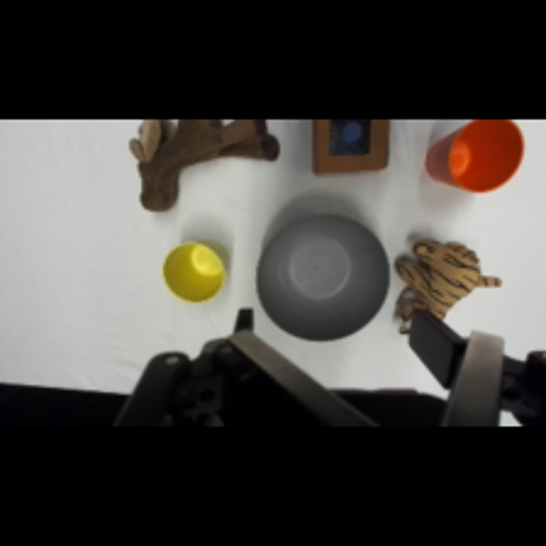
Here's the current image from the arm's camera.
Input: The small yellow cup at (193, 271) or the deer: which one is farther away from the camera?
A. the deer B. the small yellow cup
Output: B.
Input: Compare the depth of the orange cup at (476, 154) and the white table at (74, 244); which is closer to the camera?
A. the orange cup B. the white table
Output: A.
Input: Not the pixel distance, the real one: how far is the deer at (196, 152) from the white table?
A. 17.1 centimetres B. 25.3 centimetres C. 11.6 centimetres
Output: B.
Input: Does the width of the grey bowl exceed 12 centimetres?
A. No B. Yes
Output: B.
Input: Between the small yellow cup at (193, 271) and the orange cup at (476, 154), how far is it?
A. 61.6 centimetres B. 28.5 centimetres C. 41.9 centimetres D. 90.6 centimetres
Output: C.
